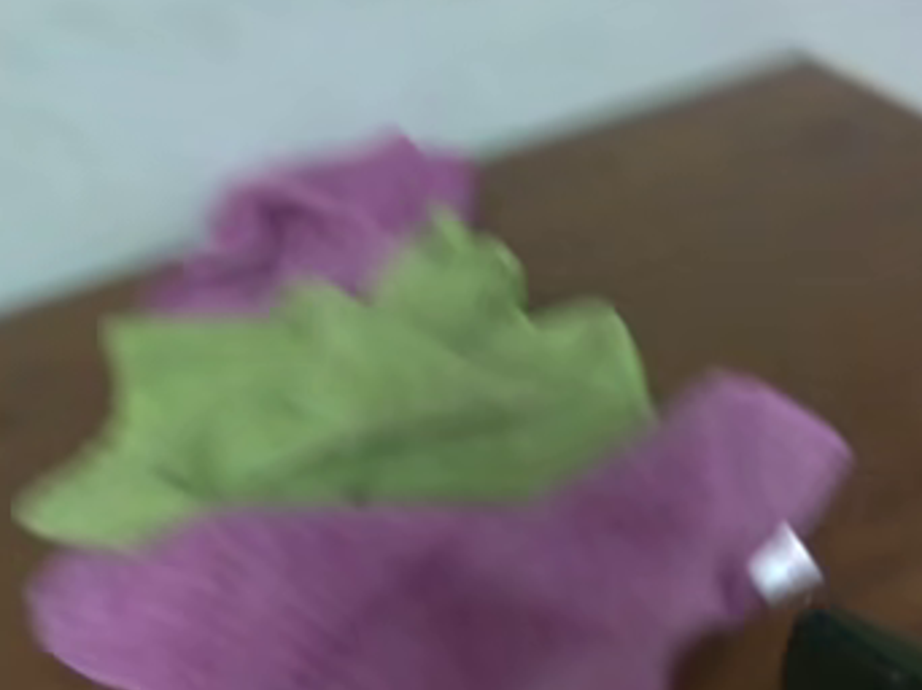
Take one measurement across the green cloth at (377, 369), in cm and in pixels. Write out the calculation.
Real size ≈ 23.7 cm
Opposite edges: (115, 401), (629, 340)
Size in the image = √((629 − 115)² + (401 − 340)²) = 518 px
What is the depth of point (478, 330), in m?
0.364
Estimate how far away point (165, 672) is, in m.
0.308
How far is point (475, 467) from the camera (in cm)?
36.0
